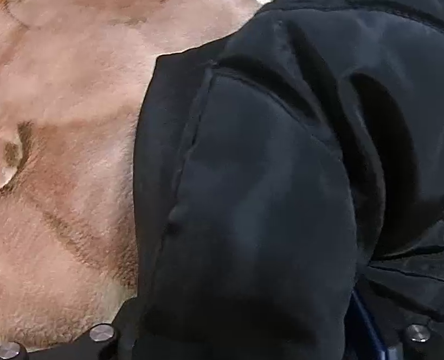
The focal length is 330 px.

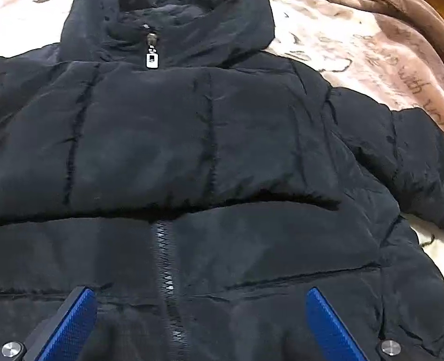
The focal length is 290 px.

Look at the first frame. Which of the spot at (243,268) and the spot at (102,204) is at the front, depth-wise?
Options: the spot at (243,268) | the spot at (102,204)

the spot at (243,268)

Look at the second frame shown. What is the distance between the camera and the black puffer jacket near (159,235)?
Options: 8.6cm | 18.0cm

18.0cm

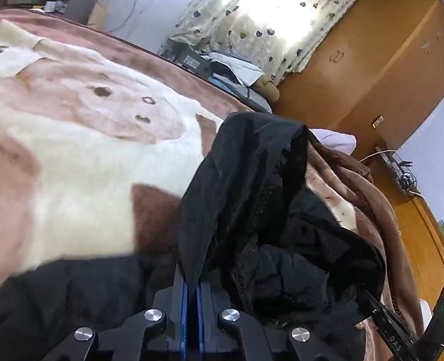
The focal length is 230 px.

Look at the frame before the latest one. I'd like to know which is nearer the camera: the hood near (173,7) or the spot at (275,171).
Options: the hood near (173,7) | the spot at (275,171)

the spot at (275,171)

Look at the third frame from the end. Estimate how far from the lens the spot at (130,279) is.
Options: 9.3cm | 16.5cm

16.5cm

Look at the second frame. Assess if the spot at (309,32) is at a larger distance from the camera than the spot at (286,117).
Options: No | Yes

Yes

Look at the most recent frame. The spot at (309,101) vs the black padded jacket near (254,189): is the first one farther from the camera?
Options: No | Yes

Yes

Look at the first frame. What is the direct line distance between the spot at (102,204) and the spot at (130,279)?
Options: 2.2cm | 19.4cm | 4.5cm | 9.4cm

4.5cm

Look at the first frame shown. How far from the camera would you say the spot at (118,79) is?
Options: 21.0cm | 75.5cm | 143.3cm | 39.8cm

21.0cm

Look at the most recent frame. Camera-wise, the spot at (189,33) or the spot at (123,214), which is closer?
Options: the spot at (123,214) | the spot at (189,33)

the spot at (123,214)

